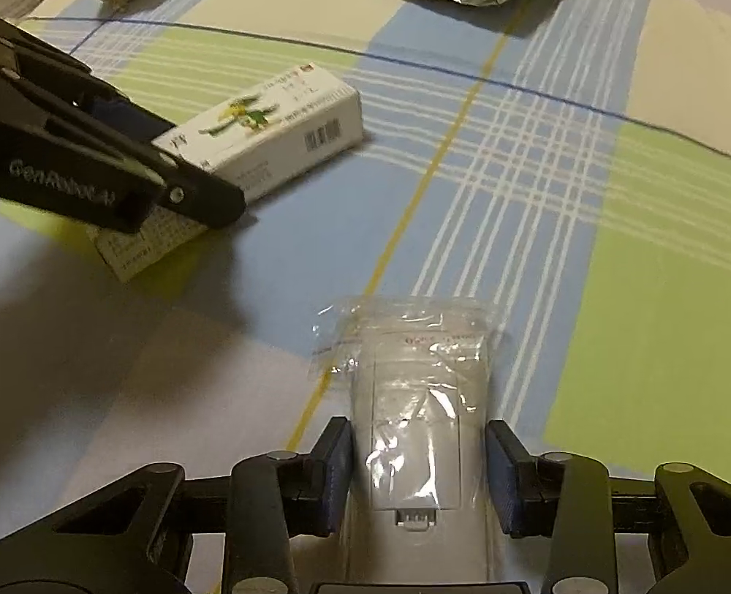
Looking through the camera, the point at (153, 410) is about 184 mm away.
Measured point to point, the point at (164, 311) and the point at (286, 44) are 177 mm apart.
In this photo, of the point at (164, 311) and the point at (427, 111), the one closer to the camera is the point at (164, 311).
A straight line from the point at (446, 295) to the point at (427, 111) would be 104 mm long.
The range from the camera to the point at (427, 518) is 123 mm.
